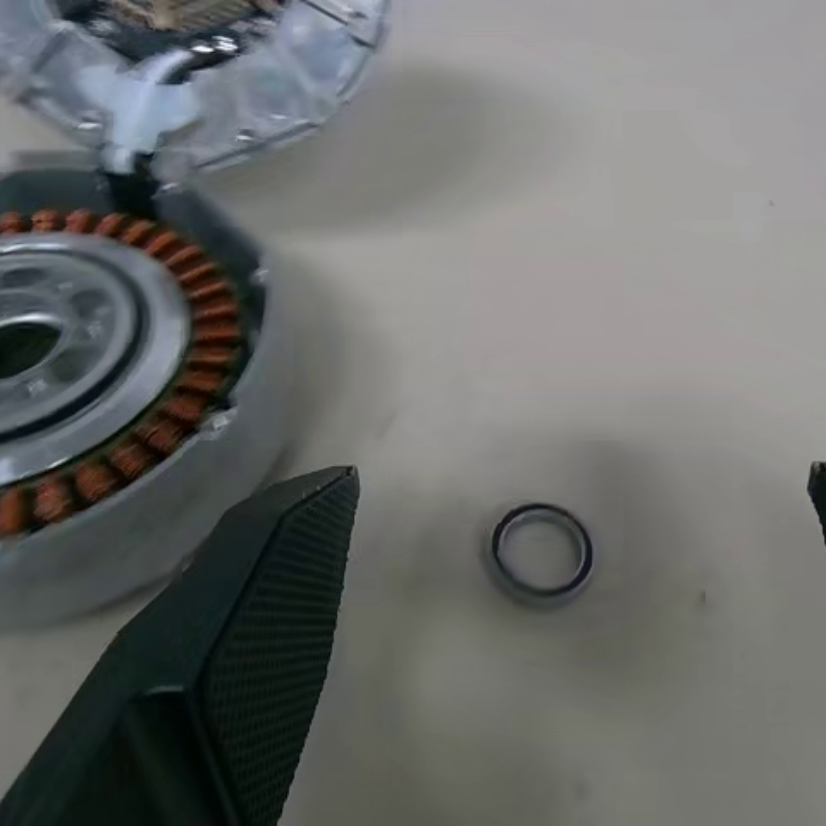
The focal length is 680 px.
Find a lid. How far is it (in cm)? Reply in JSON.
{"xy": [190, 85], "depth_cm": 13.7}
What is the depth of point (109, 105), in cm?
13.7
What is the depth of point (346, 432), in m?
0.141
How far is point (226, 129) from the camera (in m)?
0.140
